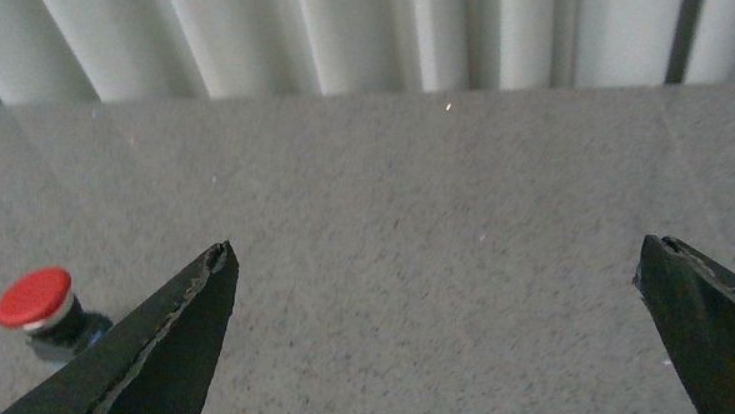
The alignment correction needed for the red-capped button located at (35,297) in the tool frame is 20 centimeters left and 14 centimeters down.
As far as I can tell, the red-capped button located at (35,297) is 27 centimeters from the camera.
